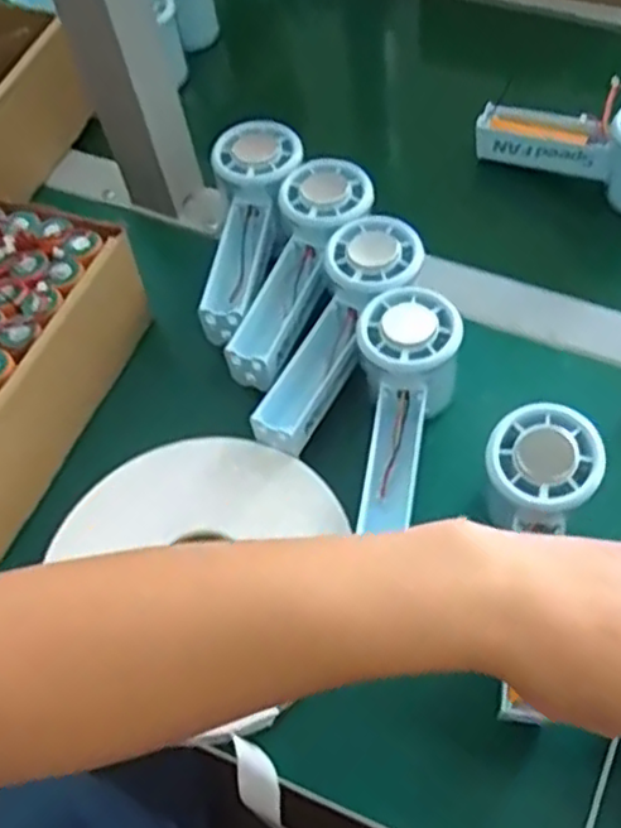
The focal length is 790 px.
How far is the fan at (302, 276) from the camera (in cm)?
48.1
